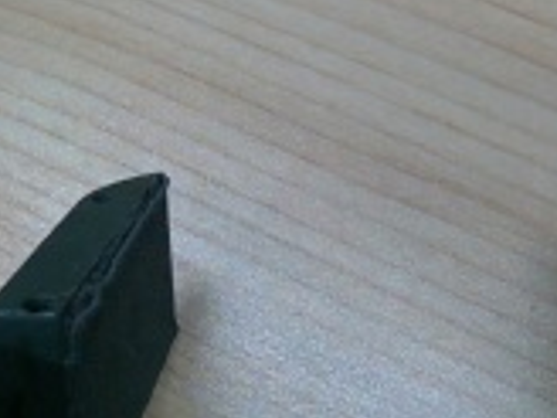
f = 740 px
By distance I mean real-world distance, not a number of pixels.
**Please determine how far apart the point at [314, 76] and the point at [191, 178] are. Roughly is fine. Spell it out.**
three centimetres

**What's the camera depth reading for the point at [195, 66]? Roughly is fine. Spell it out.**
thirteen centimetres

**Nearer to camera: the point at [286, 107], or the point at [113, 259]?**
the point at [113, 259]

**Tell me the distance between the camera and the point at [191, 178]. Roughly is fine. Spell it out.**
twelve centimetres

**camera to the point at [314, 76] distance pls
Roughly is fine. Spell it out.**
thirteen centimetres

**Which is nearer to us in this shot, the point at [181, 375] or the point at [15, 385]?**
the point at [15, 385]

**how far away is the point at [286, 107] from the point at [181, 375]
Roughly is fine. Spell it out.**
five centimetres

